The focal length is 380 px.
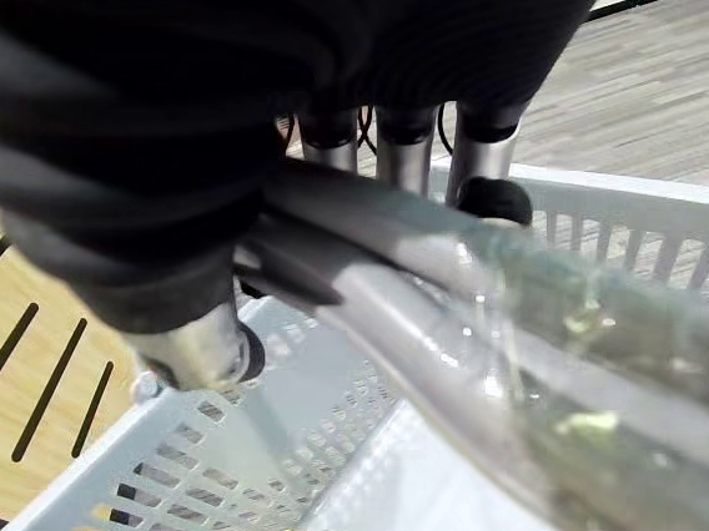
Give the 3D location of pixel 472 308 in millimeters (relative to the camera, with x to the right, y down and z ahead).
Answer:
(22, 8, 70)

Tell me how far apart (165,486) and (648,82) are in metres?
1.67

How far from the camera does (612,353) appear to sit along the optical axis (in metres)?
0.06

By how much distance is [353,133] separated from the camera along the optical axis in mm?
115

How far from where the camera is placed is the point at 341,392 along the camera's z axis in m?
0.26

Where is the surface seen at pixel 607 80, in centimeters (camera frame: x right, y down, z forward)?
(86.5, -63.3, 136.5)

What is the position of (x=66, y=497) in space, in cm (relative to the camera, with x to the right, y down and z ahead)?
(-12.4, 10.1, 15.2)

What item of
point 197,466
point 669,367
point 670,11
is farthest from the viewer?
point 670,11

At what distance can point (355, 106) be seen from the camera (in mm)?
85

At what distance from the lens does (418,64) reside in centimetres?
7.0

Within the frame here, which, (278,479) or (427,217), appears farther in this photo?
(278,479)

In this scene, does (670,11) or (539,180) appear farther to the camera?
(670,11)

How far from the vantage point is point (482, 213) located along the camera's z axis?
105 millimetres

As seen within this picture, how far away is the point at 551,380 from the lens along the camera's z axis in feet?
0.20

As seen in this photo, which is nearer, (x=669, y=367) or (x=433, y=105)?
(x=669, y=367)

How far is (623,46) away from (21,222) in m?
1.97

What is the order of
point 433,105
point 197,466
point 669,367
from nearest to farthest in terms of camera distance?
point 669,367 → point 433,105 → point 197,466

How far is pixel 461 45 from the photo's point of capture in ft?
0.22

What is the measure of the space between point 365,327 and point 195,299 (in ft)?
0.11

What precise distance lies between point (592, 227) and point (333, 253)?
18.7cm

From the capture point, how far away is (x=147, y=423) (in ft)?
0.56

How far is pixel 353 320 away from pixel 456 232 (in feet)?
0.09

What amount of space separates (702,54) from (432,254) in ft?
5.98
